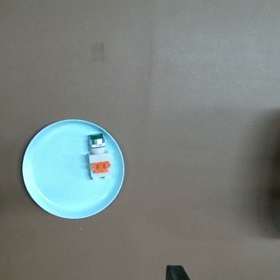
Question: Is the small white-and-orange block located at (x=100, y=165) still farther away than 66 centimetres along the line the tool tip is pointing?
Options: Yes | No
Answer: No

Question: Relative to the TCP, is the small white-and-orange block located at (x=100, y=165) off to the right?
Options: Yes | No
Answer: Yes

